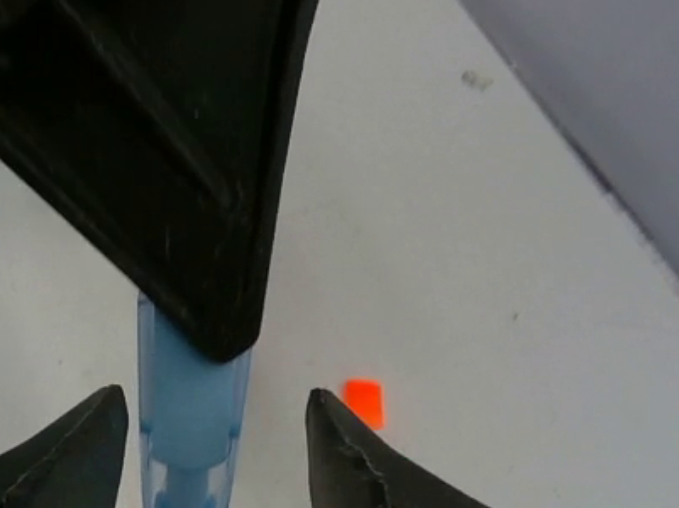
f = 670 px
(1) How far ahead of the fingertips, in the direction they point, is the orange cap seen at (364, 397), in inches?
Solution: 6.6 in
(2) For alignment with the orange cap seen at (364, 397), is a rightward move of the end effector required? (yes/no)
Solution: yes
